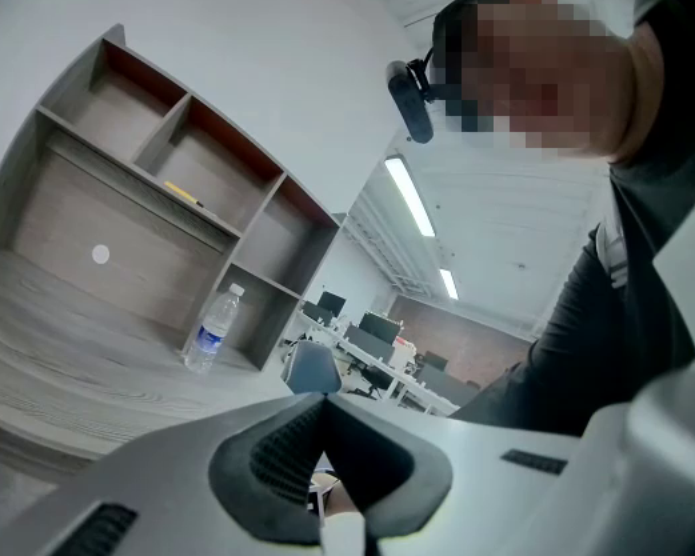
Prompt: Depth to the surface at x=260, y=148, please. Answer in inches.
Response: The depth is 17.0 in.

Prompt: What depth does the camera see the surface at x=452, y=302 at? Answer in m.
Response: About 4.671 m.

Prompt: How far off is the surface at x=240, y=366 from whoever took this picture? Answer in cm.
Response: The surface at x=240, y=366 sits about 51.3 cm away.

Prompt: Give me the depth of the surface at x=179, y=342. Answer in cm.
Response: I'd say 41.5 cm.

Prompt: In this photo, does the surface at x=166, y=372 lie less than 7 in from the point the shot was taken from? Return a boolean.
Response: False

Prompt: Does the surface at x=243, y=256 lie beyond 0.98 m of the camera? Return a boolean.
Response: False

